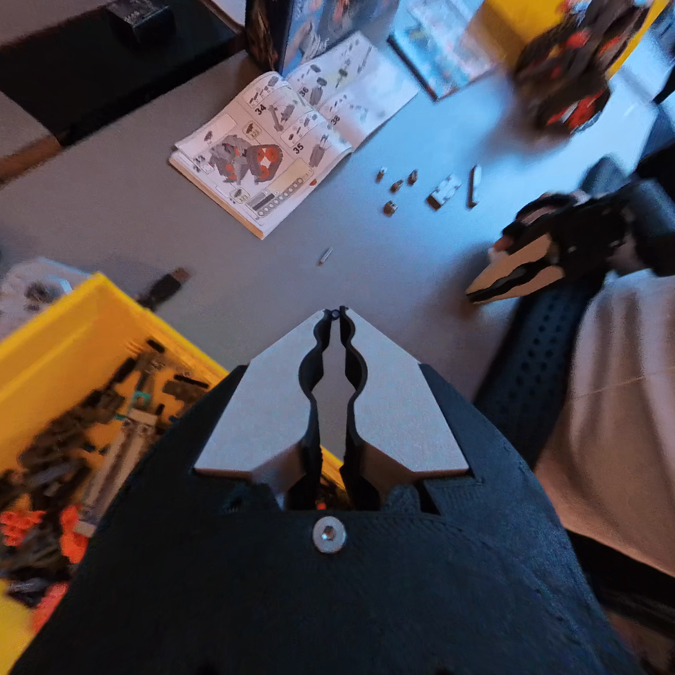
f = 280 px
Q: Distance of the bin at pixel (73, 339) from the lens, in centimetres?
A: 18.2 centimetres
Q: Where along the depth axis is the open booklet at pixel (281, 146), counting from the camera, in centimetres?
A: 33.1 centimetres
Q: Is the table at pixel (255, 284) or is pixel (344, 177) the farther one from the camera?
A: pixel (344, 177)
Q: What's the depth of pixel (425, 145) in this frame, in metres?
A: 0.418 metres
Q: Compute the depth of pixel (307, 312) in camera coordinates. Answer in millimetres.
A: 310 millimetres
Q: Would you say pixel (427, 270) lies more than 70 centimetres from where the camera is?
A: no
